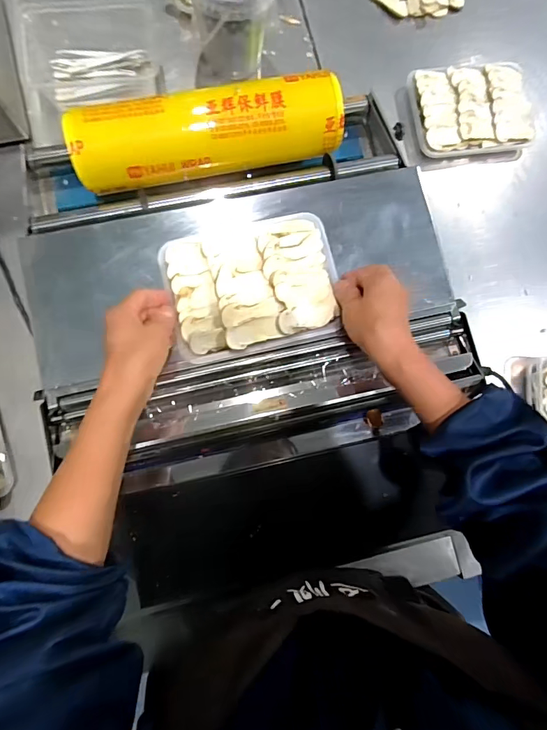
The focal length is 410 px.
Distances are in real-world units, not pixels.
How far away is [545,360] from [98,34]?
80.7cm

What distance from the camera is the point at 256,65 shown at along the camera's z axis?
1.972 feet

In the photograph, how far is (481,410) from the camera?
33.4cm

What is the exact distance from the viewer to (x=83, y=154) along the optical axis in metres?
0.45

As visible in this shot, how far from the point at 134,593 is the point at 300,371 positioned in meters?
0.31

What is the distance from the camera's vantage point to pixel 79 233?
1.431ft

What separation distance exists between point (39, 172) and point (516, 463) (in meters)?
0.65

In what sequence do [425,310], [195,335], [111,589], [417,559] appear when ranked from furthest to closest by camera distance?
[417,559] > [425,310] > [195,335] > [111,589]

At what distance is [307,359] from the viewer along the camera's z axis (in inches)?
17.53

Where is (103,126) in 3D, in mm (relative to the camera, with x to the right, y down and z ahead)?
(-186, -261, 450)

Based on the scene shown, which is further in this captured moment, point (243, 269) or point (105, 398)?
point (243, 269)

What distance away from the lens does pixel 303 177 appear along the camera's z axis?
51.4cm

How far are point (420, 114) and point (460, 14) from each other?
21.5 cm

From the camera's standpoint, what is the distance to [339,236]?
1.566 ft

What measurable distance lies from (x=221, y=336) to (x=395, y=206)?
259 millimetres

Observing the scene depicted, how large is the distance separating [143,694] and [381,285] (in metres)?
0.38

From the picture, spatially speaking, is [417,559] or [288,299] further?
[417,559]

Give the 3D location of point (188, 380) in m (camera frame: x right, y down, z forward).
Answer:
(-0.090, 0.016, 0.437)

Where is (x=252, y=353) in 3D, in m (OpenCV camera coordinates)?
(-0.022, -0.012, 0.432)

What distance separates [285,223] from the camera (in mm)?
455

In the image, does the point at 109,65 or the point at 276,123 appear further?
the point at 109,65

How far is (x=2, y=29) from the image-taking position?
1.838 feet

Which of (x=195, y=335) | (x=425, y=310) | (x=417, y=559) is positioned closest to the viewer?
(x=195, y=335)
